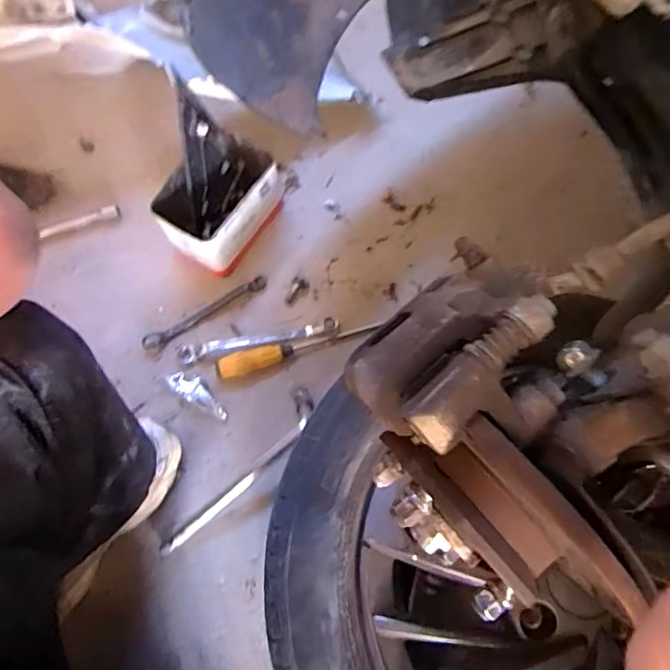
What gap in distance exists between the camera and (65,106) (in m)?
0.892

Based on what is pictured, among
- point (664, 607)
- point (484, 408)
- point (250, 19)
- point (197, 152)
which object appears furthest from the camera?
point (197, 152)

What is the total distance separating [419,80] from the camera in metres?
0.560

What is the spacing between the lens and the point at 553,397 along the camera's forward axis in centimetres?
29.6

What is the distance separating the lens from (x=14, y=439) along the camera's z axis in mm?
303

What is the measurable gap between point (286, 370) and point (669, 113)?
0.516 m

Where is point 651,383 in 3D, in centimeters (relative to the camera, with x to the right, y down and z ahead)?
(15.4, 2.3, 25.9)

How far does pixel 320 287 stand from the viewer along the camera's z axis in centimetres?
78.9

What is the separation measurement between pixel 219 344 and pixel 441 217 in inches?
15.29

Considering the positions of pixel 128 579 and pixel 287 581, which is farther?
pixel 128 579

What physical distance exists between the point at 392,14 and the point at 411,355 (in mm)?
470

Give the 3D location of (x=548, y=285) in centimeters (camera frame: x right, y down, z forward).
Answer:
(12.6, -2.9, 31.4)

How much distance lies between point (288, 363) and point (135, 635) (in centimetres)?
37.2

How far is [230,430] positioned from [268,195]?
33.4 centimetres

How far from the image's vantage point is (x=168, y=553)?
66.0 cm

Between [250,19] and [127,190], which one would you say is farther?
[127,190]

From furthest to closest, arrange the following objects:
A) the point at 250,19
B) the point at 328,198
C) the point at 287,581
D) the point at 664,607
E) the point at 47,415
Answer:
the point at 328,198
the point at 250,19
the point at 287,581
the point at 47,415
the point at 664,607

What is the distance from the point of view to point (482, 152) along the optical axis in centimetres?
85.2

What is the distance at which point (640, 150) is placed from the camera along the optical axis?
0.517 metres

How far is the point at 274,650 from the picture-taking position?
48.6 centimetres

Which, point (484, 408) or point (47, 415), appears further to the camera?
point (47, 415)

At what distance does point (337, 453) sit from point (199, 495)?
0.880ft

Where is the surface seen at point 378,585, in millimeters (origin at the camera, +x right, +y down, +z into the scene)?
(40, 233, 496)
